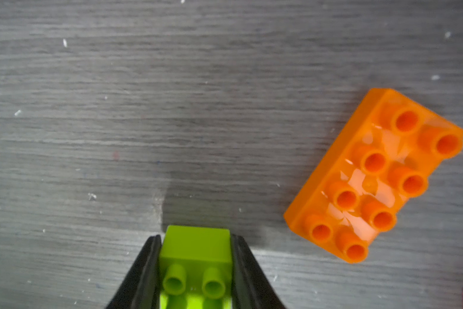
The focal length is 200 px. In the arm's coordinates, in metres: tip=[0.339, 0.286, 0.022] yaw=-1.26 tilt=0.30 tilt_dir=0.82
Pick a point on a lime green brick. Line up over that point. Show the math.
Lime green brick: at (195, 248)
Going straight down, the gripper lands at: (203, 245)
Gap right in the picture ≈ -0.002 m
Gap up in the picture ≈ 0.007 m
Picture right, in the arm's axes = (cos(yaw), sin(yaw)) = (cos(-1.26), sin(-1.26)) = (0.306, -0.952)
Picture up, in the arm's axes = (-sin(yaw), cos(yaw)) = (0.952, 0.306)
Move = gap right * picture right + gap up * picture up = -0.002 * (0.306, -0.952) + 0.007 * (0.952, 0.306) = (0.006, 0.004) m
Target = tip + move = (0.339, 0.286) + (0.006, 0.004) = (0.345, 0.290) m
Length of the move = sqrt(0.006^2 + 0.004^2) = 0.007 m
Already lined up (within 0.02 m)? 0.007 < 0.02, so yes
